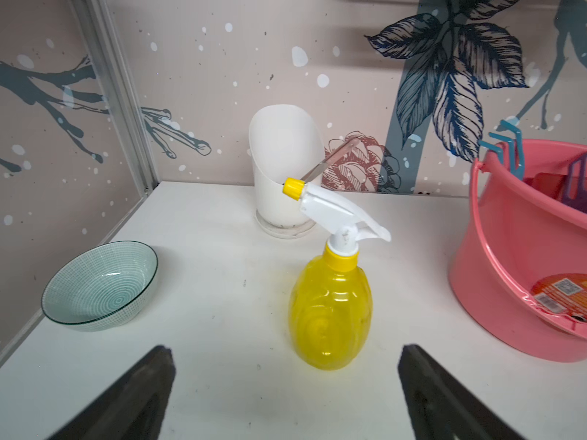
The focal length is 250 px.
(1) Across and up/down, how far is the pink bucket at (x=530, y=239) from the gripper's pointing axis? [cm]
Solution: 22.3 cm to the right, 3.3 cm down
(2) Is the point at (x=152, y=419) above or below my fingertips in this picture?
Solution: below
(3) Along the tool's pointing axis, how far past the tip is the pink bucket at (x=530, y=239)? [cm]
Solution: 12.9 cm
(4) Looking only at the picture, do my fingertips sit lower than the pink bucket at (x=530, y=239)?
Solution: yes
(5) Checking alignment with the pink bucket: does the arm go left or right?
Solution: right
